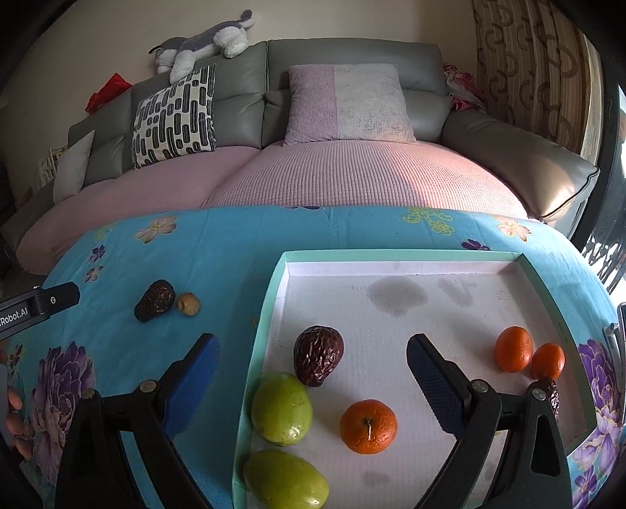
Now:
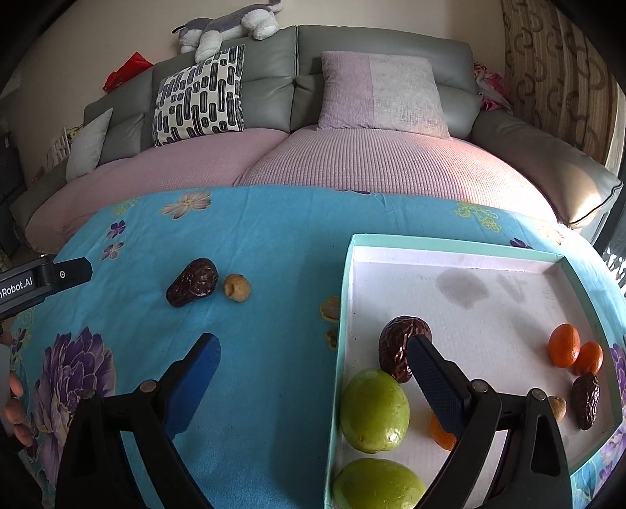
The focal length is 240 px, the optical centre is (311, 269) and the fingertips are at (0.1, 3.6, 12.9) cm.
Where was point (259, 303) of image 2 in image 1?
[206, 317]
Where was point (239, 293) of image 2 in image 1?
[189, 309]
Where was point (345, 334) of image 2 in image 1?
[265, 343]
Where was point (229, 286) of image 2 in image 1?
[181, 303]
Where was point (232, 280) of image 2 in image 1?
[183, 298]
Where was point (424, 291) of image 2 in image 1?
[353, 300]
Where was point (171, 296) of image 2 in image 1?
[137, 313]
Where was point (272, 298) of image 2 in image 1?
[217, 312]
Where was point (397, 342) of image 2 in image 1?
[304, 350]
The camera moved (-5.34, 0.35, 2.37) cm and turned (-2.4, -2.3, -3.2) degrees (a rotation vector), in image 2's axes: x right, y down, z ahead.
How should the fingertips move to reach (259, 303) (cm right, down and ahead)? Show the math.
Same point in image 1: (206, 317)
Lens distortion: too large to triangulate
Depth ≈ 20.0 cm
Right of the camera = (x − centre x) × depth / focal length = (259 − 311) × 20.0 / 240 = -4.3 cm
Down from the camera = (y − centre y) × depth / focal length = (303 − 269) × 20.0 / 240 = 2.8 cm
From the fingertips = (right, down, depth) − fingertips = (-4.3, 2.8, 20.0) − (0.1, 3.6, 12.9) = (-4.4, -0.8, 7.1) cm
Would closing now pinch that exact spot? no
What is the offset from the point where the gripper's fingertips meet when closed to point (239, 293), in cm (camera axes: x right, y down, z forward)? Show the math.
Same point in image 1: (189, 309)
Lens distortion: too large to triangulate
Depth ≈ 19.4 cm
Right of the camera ≈ -6.1 cm
Down from the camera ≈ 2.1 cm
From the fingertips = (right, down, depth) − fingertips = (-6.1, 2.1, 19.4) − (0.1, 3.6, 12.9) = (-6.2, -1.5, 6.5) cm
Would closing now pinch that exact spot? no
